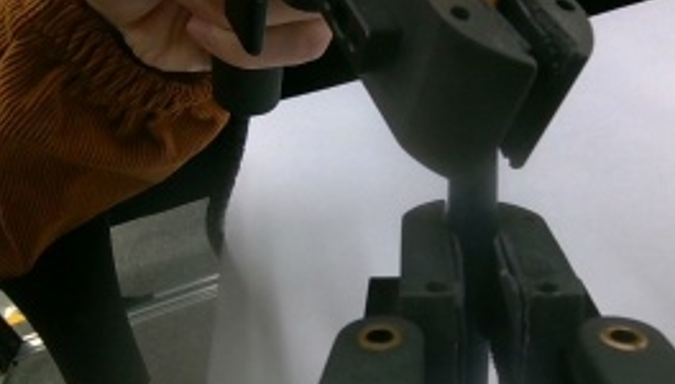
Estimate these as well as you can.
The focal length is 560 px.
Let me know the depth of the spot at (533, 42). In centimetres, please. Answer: 6.2
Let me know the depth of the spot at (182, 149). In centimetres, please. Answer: 26.5
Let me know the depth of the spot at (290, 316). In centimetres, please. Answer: 29.4
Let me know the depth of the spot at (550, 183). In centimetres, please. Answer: 32.6
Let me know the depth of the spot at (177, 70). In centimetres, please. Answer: 21.5
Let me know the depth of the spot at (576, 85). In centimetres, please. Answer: 41.9
